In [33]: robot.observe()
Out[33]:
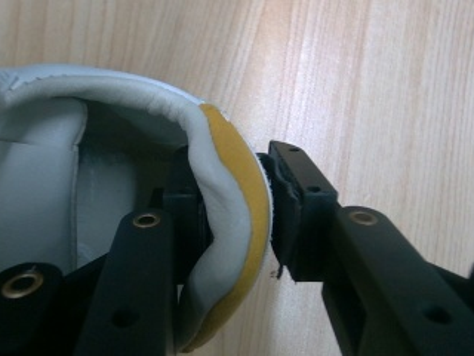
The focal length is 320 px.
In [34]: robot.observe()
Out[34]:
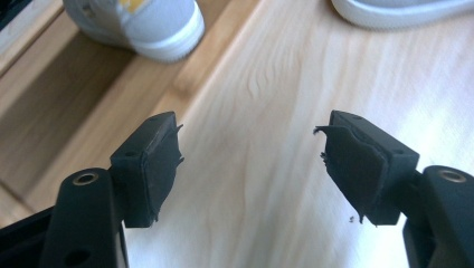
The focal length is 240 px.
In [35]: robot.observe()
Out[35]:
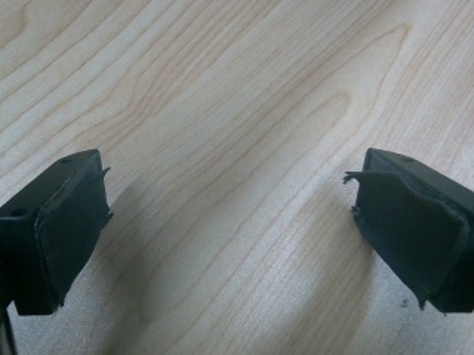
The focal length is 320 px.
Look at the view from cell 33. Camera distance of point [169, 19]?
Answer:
Point [169, 19] appears at a camera distance of 0.130 metres.
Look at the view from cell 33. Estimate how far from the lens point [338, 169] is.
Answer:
The depth of point [338, 169] is 0.136 metres.
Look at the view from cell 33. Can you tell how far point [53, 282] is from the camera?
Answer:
The camera is separated from point [53, 282] by 0.058 metres.
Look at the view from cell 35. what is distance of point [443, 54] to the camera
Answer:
The z-distance from the camera to point [443, 54] is 0.139 metres.
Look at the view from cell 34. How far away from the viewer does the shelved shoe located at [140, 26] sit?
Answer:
Seen from the camera, the shelved shoe located at [140, 26] lies at a depth of 0.174 metres.
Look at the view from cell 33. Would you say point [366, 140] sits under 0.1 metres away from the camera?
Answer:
no
